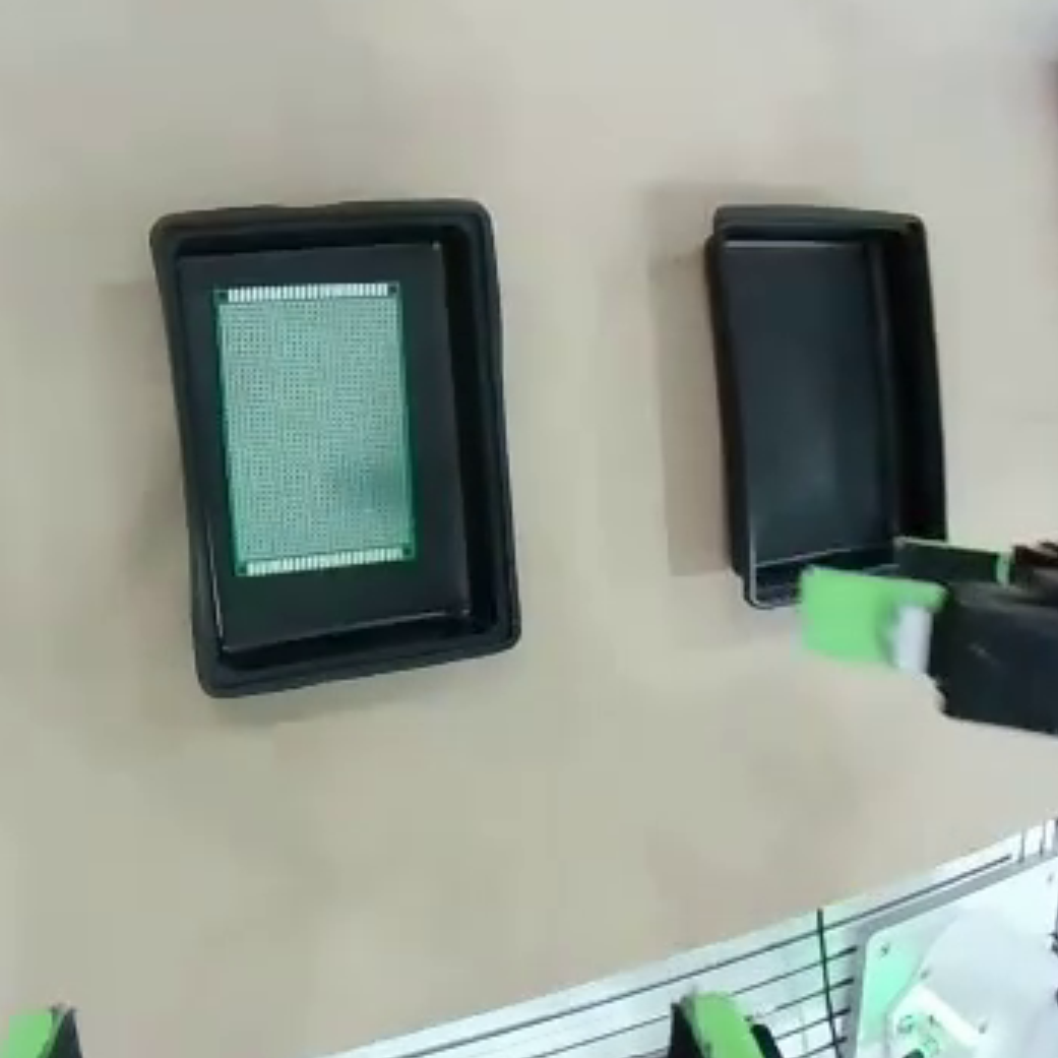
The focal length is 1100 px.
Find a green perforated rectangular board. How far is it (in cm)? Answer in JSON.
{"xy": [309, 352], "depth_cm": 44.3}
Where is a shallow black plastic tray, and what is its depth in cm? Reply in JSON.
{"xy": [824, 336], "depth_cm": 51.4}
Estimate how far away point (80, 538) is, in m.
0.435
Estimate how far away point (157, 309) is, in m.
0.422
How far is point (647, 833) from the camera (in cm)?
55.2
